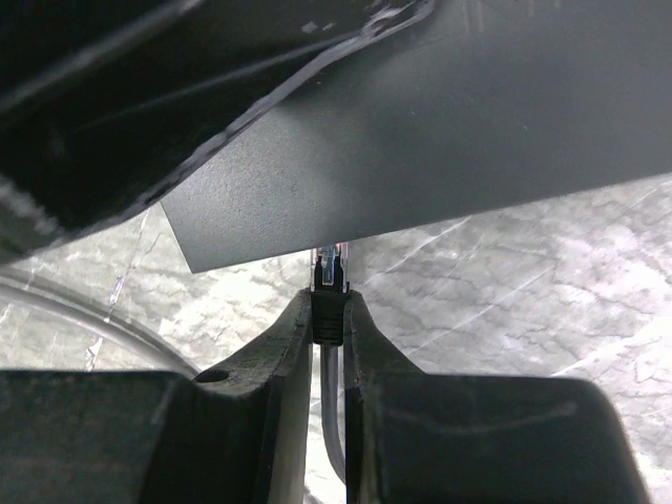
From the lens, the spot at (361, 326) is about 10.6 cm away.
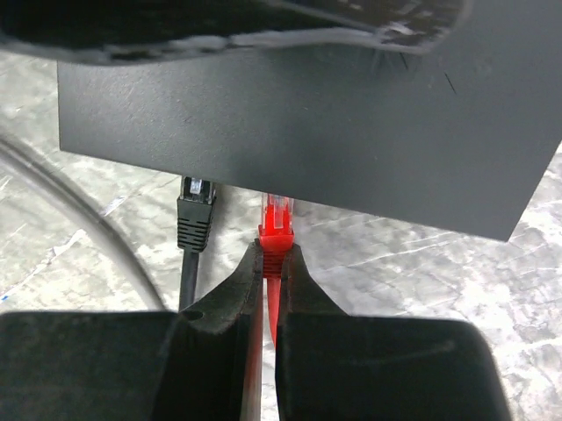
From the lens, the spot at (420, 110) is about 10.3 cm away.
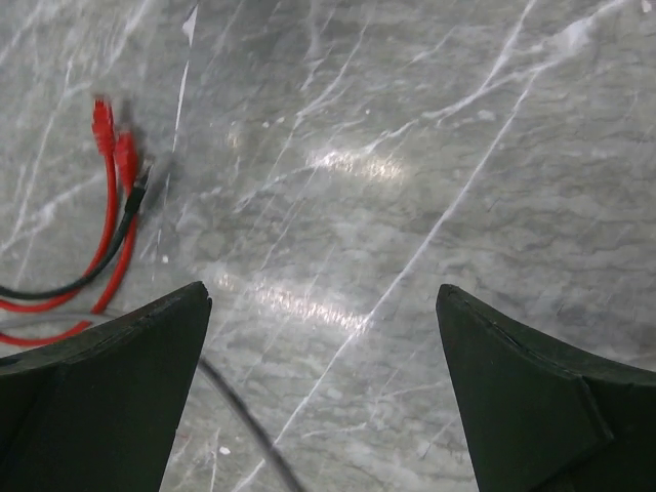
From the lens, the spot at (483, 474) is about 10.5 cm away.
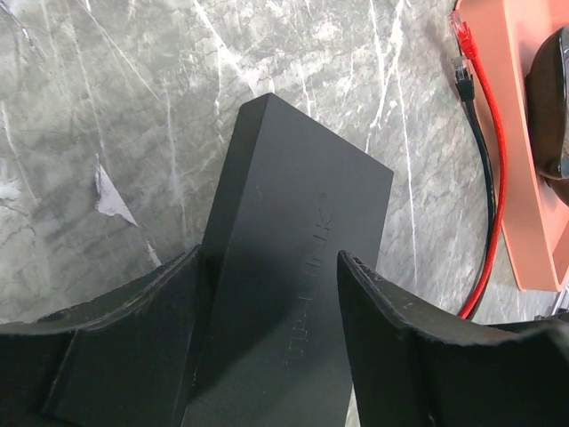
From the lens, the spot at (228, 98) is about 17.1 cm away.
